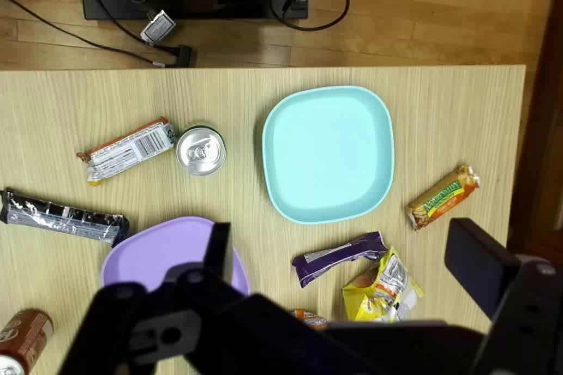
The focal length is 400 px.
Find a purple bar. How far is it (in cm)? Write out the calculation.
Pixel: (340, 256)
Edges: (296, 273), (383, 242)
Apparent size = sqrt((383 - 296)**2 + (273 - 242)**2) = 92 px
Real size ~ 14.1 cm
Distance = focal length * real size / apparent size = 400 * 14.1 / 92 = 61.3 cm
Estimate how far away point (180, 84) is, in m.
0.518
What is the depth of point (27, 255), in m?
0.530
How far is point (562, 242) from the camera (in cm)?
123.3
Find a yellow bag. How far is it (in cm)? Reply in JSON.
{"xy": [376, 294], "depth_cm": 59.6}
